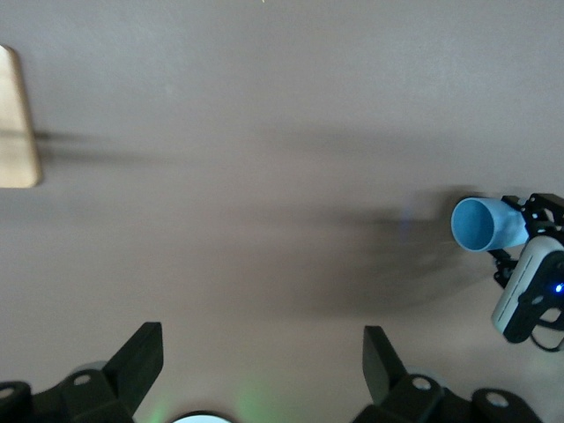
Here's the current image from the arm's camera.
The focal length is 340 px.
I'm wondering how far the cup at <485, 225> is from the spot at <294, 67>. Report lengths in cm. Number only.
34.2
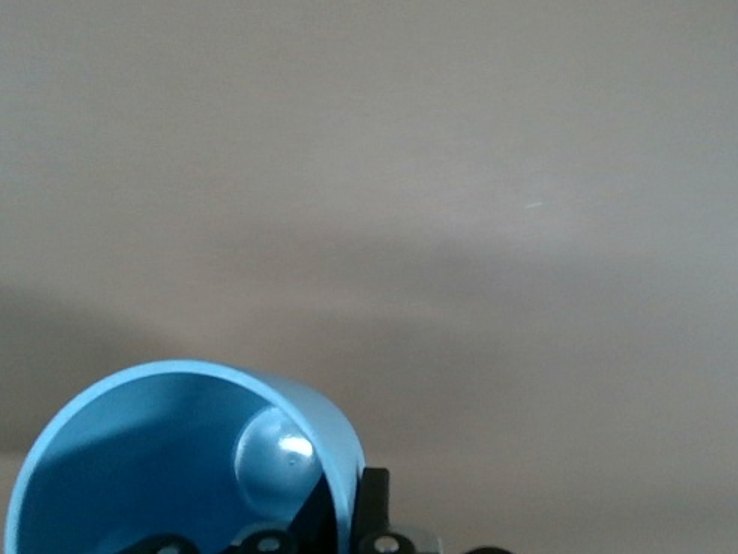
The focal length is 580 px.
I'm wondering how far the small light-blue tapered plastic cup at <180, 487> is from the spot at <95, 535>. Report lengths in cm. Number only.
3.4
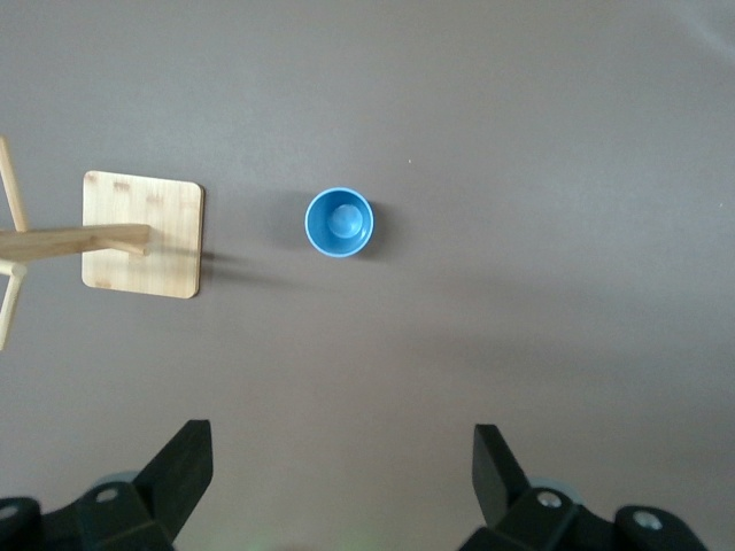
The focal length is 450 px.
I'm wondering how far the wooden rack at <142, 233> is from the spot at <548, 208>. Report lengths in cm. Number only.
54.9
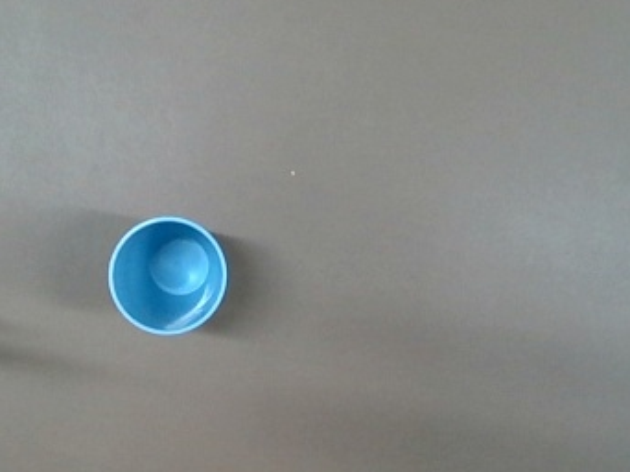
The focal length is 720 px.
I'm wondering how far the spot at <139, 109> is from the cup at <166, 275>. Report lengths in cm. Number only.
13.4
